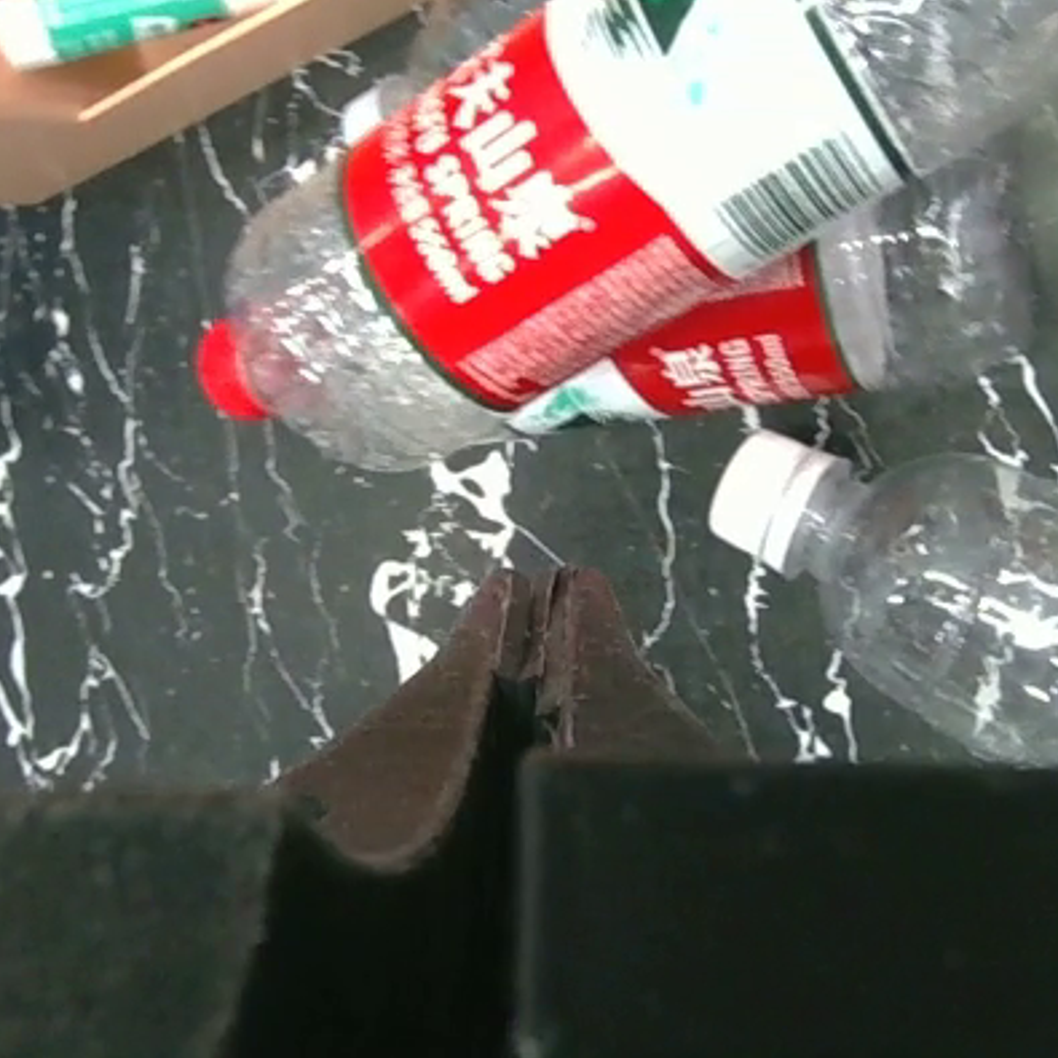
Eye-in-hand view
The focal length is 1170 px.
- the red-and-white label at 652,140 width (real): 2.2 in
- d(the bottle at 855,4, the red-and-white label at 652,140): 1.5 in
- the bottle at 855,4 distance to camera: 6.7 in
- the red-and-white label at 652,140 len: 3.5 in
